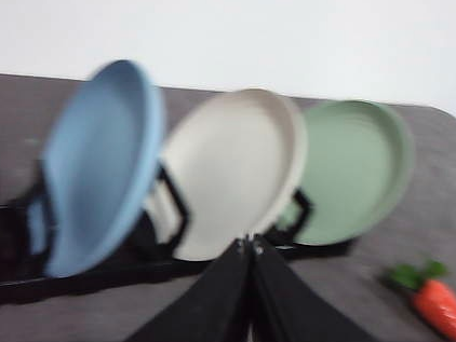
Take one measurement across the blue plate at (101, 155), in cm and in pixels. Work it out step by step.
True size: about 18.9 cm
Edge pixels: (62, 276), (133, 64)
Size in the image = sqrt((133 - 62)^2 + (276 - 64)^2) = 224 px
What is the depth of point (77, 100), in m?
0.494
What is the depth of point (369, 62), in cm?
107.0
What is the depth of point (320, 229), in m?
0.574
